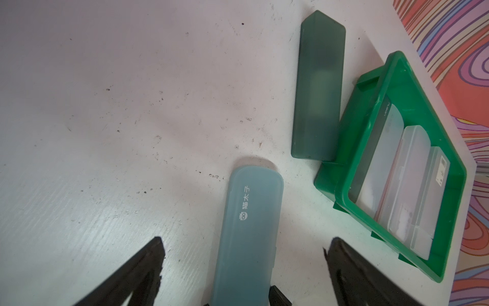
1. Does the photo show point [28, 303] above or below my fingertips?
below
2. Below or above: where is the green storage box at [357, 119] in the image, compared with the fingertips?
above
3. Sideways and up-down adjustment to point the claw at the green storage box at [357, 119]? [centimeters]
right by 17.4 cm / up by 0.8 cm
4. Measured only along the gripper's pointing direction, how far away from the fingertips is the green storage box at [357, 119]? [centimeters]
19.6 cm
